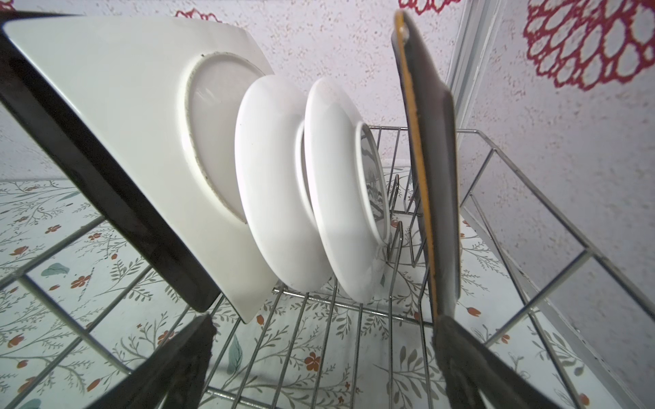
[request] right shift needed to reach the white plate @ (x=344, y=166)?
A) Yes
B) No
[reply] A)
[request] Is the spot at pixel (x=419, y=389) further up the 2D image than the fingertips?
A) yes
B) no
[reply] B)
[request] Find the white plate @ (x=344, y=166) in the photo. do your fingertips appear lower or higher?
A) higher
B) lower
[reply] B)
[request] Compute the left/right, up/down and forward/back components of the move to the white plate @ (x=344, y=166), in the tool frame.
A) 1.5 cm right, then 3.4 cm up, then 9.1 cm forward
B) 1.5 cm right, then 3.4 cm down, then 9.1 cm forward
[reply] A)
